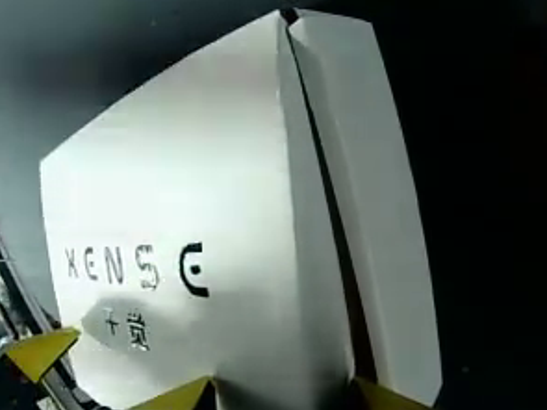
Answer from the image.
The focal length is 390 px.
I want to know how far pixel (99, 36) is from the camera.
0.189 m

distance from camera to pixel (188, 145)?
0.102 m

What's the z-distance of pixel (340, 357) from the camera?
0.089 m

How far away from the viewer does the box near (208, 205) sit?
0.098 m

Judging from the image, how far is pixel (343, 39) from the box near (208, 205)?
0.055 m

